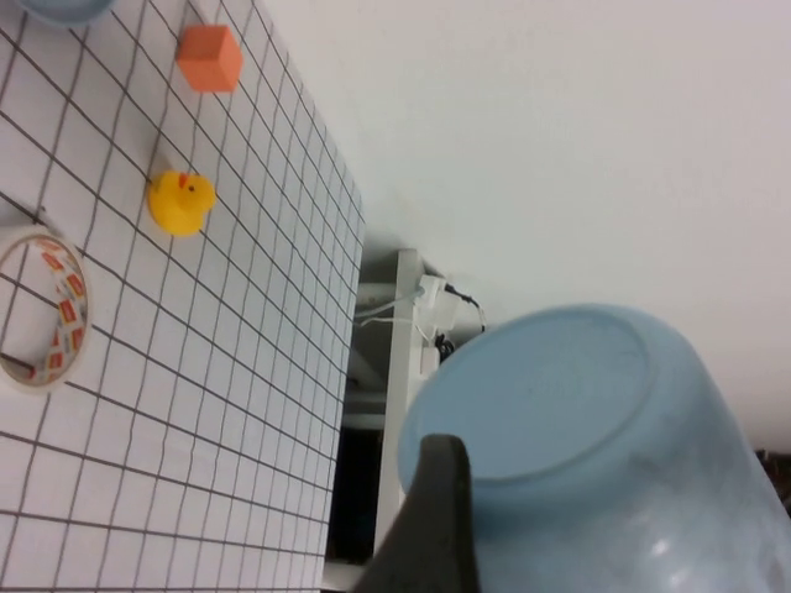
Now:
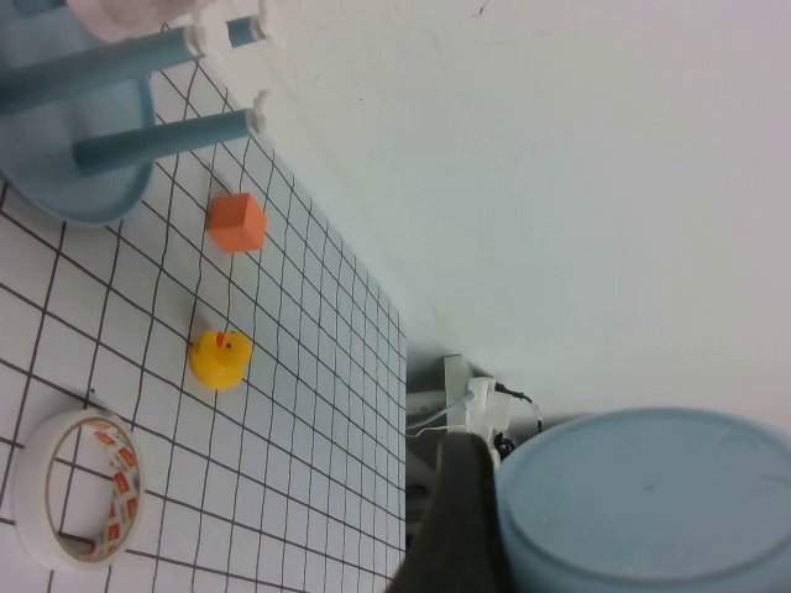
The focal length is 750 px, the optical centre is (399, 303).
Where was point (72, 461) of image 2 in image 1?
[16, 279]
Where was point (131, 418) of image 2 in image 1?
[82, 246]
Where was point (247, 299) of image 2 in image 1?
[212, 147]
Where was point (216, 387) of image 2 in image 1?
[173, 232]
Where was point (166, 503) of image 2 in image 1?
[111, 342]
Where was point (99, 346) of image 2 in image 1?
[53, 162]
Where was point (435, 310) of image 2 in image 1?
[398, 199]
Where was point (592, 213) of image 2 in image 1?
[577, 114]
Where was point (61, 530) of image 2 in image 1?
[0, 350]
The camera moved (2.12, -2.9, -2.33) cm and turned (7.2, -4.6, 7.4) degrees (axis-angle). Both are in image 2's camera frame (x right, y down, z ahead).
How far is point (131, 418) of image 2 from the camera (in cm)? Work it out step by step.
Same point in image 1: (82, 246)
Lens distortion: small
Without the rotation = (82, 246) rotated by (-7.2, 4.6, -7.4) degrees = (152, 377)
Shift in y = 377 − 418 = -41 px
Pixels from centre = 377 − 303 = 74 px
Depth = (focal length × move down − pixels from centre × move ahead) ÷ shift = (750 × (-2.9) − 74 × (-2.33)) ÷ (-41) = (-2175 − (-172.42)) ÷ (-41) = -2002.58 ÷ (-41) = 48.8 cm
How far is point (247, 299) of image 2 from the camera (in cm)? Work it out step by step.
Same point in image 1: (212, 147)
Lens distortion: small
Without the rotation = (212, 147) rotated by (-7.2, 4.6, -7.4) degrees = (265, 265)
Shift in y = 265 − 299 = -34 px
Pixels from centre = 265 − 303 = -38 px
Depth = (focal length × move down − pixels from centre × move ahead) ÷ shift = (750 × (-2.9) − (-38) × (-2.33)) ÷ (-34) = (-2175 − 88.54) ÷ (-34) = -2263.54 ÷ (-34) = 66.6 cm
